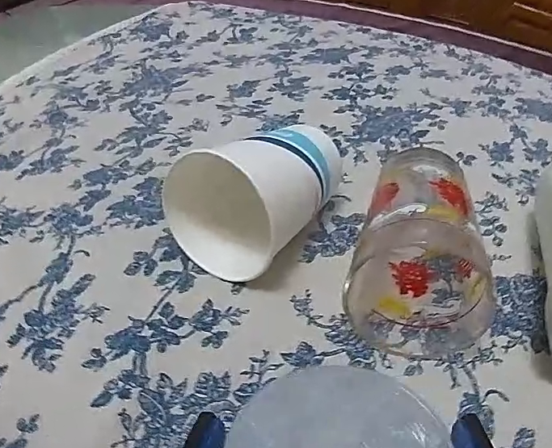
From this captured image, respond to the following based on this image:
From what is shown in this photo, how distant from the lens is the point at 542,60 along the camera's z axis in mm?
978

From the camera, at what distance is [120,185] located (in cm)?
33.1

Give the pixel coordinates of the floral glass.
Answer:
(419,267)

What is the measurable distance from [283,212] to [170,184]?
0.204 ft

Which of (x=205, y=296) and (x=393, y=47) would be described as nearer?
(x=205, y=296)

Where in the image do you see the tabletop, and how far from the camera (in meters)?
(18, 324), 0.234 meters

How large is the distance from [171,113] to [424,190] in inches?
10.19

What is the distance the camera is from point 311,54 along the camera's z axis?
1.772 feet

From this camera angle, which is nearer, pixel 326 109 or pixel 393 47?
pixel 326 109

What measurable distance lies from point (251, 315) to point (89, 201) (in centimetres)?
14.9

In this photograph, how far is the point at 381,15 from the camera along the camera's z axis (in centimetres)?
114.1

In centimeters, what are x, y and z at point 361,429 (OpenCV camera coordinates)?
(1.9, 4.7, 10.5)

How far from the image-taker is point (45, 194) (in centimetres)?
32.7

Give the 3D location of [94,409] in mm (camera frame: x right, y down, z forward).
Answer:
(-81, 77, 196)

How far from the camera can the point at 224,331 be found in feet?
0.761

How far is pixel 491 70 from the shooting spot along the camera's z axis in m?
0.552

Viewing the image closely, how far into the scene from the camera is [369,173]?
0.343m

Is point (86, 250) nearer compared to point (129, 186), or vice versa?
point (86, 250)

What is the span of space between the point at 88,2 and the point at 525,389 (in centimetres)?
152.4
